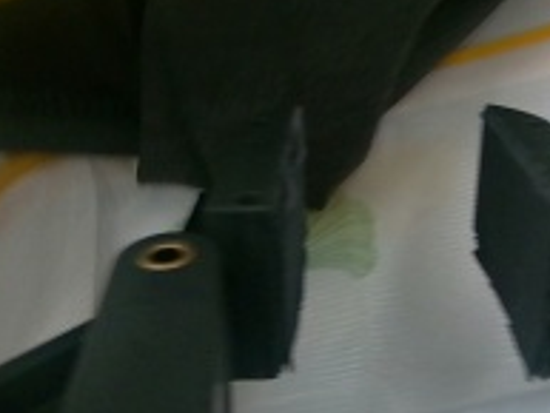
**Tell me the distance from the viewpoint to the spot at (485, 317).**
About 13.7 centimeters

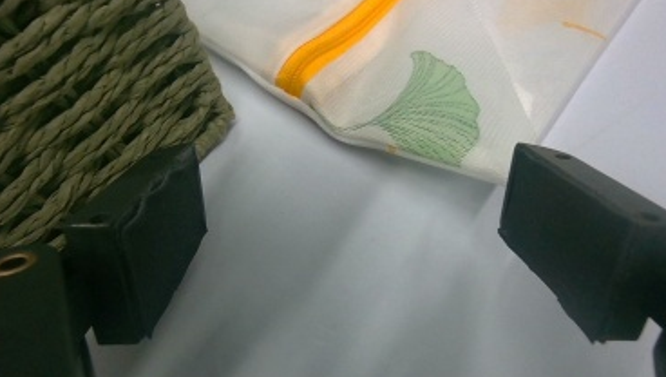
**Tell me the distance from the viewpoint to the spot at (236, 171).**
About 13.6 centimeters

